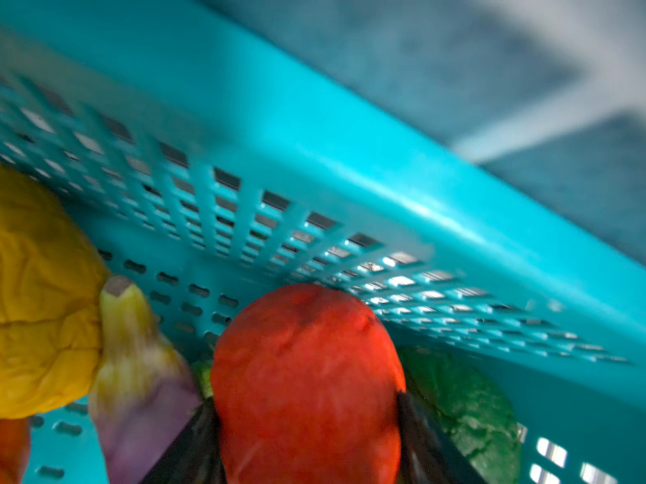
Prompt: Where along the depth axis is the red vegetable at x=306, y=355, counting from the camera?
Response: About 76 millimeters.

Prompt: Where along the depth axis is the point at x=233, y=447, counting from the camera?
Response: About 71 millimeters.

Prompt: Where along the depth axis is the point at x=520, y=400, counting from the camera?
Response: About 118 millimeters.

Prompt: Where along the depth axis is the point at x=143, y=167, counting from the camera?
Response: About 59 millimeters.

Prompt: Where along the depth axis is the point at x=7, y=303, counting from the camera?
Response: About 66 millimeters.

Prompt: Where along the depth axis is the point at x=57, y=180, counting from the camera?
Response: About 82 millimeters.

